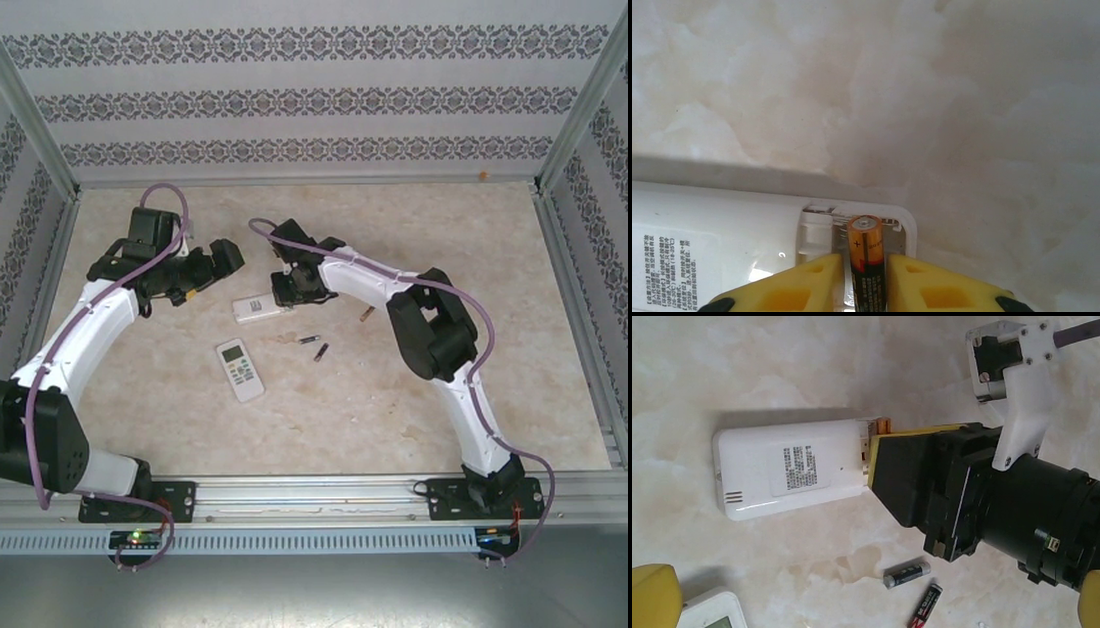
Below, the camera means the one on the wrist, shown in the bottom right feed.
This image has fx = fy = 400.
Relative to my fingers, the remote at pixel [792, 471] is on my left.
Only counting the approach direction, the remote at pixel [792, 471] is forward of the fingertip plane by 14.5 cm.
